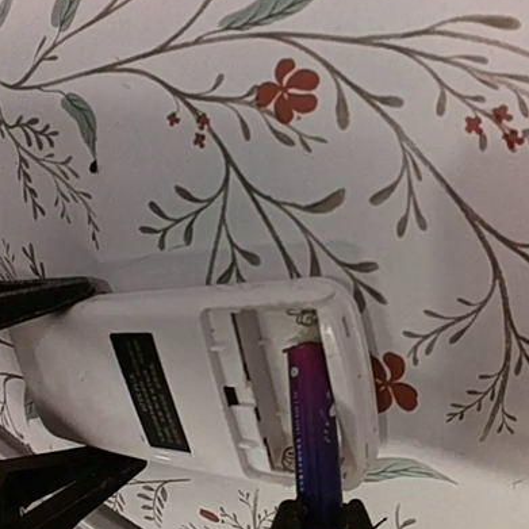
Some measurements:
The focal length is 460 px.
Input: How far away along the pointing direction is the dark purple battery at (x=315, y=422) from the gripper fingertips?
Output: 1.1 cm
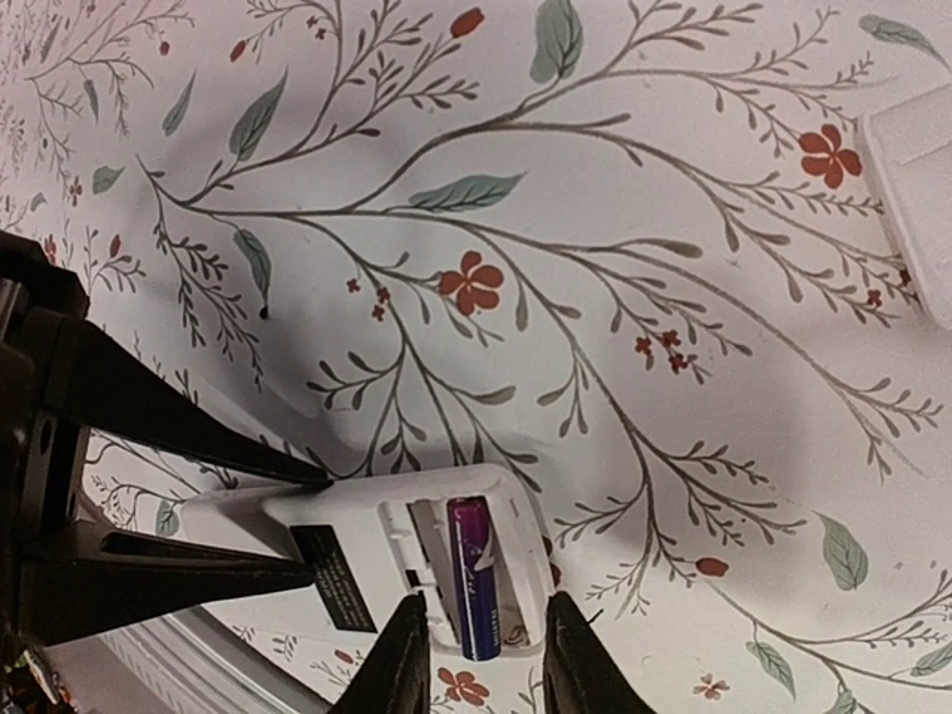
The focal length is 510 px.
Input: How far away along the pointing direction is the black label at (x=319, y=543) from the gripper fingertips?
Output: 3.3 cm
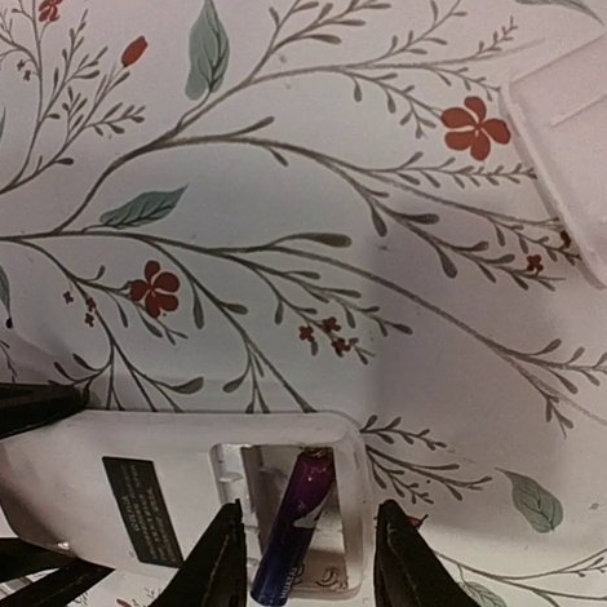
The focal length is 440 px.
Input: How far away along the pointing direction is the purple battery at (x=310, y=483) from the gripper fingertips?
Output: 0.6 cm
